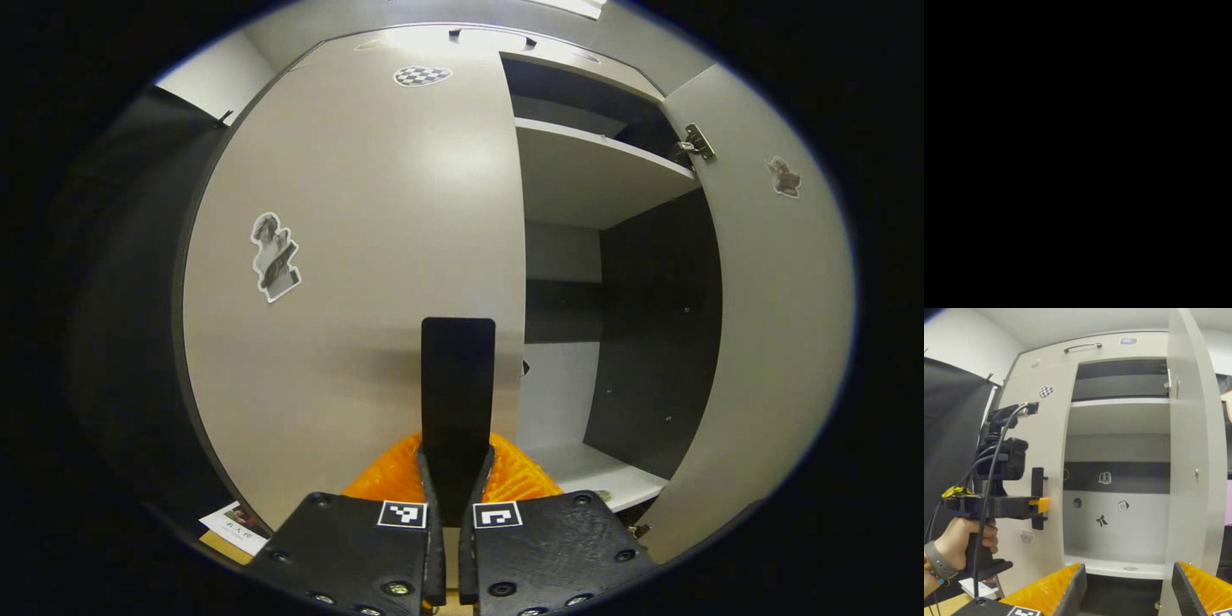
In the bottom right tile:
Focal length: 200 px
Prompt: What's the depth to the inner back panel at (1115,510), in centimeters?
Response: 43.5cm

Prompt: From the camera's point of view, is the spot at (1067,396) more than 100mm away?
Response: yes

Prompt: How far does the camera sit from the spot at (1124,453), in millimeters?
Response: 443mm

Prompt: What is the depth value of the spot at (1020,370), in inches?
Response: 13.6in

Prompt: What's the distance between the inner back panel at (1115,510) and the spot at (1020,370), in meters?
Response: 0.399m

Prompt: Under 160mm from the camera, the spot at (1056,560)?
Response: no

